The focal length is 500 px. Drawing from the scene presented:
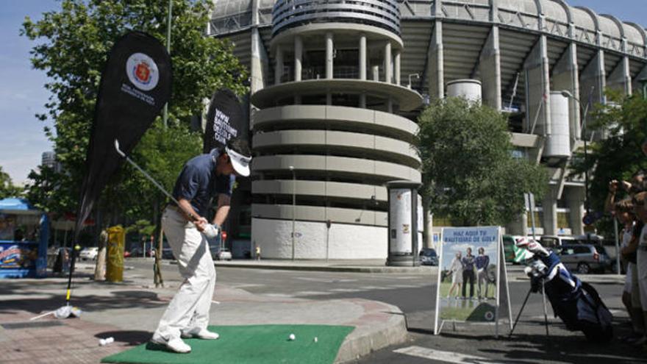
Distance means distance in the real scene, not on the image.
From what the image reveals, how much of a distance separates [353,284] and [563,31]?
213 ft

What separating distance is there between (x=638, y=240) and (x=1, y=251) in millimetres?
17403

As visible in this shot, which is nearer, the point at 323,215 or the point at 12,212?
the point at 12,212

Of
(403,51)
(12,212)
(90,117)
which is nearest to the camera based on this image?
(90,117)

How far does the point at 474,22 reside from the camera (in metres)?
62.7

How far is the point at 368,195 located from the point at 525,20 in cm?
3540

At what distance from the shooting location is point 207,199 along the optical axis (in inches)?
199

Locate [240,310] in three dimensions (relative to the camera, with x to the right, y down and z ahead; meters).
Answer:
(-1.34, 2.07, 8.05)

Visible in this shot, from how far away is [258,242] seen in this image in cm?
5094

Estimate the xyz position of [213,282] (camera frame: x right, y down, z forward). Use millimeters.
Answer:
(-1111, 1018, 5062)

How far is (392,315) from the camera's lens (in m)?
6.82

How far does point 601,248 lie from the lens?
2900 cm

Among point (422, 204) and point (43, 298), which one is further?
point (422, 204)

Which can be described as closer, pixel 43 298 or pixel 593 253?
pixel 43 298

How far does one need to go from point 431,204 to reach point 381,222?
1778cm

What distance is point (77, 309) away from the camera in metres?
7.22

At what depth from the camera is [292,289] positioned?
49.7 feet

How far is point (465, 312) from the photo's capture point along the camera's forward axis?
6551 millimetres

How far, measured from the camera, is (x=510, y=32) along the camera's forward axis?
6469 centimetres

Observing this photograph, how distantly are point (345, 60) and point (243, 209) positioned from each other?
23.8 m

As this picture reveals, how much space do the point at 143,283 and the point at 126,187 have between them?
118 inches

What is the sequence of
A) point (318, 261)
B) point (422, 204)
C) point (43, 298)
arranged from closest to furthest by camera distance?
point (43, 298), point (318, 261), point (422, 204)

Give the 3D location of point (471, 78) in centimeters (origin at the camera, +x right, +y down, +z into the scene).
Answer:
(2122, -1485, 7175)
